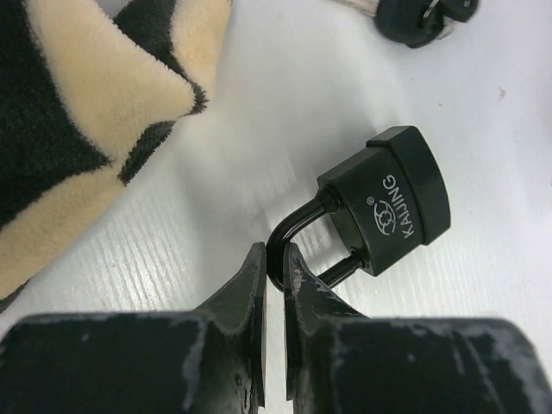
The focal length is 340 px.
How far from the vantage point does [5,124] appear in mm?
76

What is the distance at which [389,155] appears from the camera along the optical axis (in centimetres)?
14.5

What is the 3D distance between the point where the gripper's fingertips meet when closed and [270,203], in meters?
0.025

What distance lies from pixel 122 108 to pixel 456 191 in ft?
0.555

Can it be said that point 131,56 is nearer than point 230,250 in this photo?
Yes

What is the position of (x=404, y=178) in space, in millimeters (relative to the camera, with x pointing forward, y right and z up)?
(145, 53, 12)

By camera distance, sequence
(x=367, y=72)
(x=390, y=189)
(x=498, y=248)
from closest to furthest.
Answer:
(x=390, y=189), (x=367, y=72), (x=498, y=248)

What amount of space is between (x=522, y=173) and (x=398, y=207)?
0.340 ft

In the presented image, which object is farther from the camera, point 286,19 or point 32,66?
point 286,19

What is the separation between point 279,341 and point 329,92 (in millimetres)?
127

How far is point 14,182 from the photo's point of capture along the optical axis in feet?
0.276

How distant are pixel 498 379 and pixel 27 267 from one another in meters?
0.133

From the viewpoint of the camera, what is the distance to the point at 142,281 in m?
0.153

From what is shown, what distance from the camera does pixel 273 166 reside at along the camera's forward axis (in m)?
0.163

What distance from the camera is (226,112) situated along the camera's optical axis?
6.19 inches

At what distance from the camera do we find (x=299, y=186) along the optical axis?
16.6cm

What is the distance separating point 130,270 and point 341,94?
132 mm

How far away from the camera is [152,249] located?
0.153m

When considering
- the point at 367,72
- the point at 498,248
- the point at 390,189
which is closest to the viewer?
the point at 390,189

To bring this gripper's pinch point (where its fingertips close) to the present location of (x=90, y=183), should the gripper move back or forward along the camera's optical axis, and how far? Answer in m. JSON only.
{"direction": "back", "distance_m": 0.042}

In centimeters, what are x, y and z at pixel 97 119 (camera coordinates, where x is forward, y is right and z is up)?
(9.2, -5.1, 2.4)

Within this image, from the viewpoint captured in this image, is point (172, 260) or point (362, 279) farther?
point (362, 279)

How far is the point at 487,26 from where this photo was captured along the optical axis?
0.604 feet

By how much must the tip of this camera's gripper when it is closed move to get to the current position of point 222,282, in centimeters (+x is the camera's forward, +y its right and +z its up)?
(1.1, -2.6, -1.7)

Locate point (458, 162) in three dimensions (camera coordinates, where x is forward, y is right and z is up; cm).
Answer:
(18.4, 9.7, 2.4)

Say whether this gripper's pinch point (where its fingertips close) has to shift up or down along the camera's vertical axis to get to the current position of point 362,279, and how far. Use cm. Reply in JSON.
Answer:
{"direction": "down", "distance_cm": 1.9}
